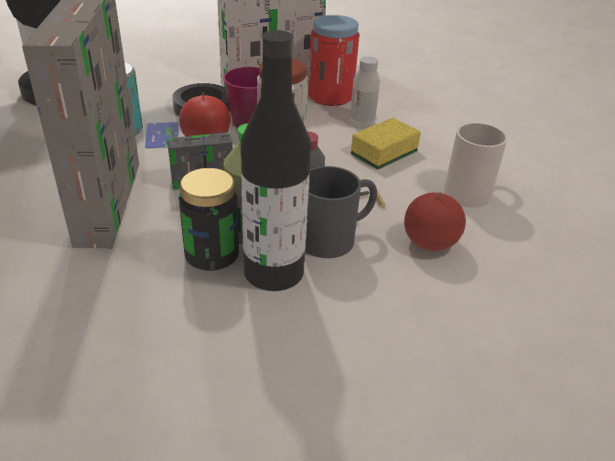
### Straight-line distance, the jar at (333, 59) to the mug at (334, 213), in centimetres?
43.2

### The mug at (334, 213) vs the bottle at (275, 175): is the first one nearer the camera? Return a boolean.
false

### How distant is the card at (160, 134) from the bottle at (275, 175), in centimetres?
46.0

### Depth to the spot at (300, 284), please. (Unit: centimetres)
74.8

